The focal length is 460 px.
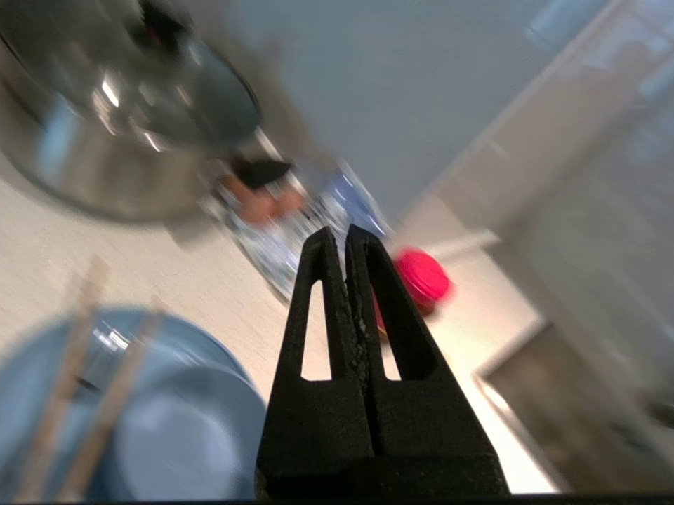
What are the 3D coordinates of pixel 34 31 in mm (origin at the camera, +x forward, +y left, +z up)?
(401, 282, 205)

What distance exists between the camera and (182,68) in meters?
0.52

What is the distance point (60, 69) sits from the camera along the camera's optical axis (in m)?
0.42

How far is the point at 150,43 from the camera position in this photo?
19.47 inches

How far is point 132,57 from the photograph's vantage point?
48.2 centimetres

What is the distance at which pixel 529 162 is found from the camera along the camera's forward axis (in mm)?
601

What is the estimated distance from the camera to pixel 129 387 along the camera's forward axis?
329mm

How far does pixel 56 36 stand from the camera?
1.382 feet

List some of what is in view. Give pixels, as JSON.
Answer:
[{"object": "bowl", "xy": [175, 435]}, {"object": "red-capped bottle", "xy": [421, 277]}, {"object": "steel pot", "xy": [126, 112]}, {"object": "plate", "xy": [10, 392]}]

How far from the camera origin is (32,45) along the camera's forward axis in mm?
395
